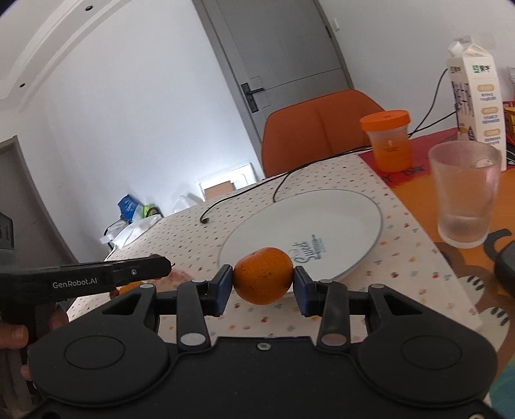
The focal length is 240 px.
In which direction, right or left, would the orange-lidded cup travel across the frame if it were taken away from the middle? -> right
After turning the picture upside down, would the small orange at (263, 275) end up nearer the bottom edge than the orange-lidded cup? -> no
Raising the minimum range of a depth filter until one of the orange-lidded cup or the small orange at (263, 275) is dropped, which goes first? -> the small orange
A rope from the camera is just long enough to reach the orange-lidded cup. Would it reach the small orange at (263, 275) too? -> yes
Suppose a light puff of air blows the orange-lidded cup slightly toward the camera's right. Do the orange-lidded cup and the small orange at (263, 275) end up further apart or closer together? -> further apart
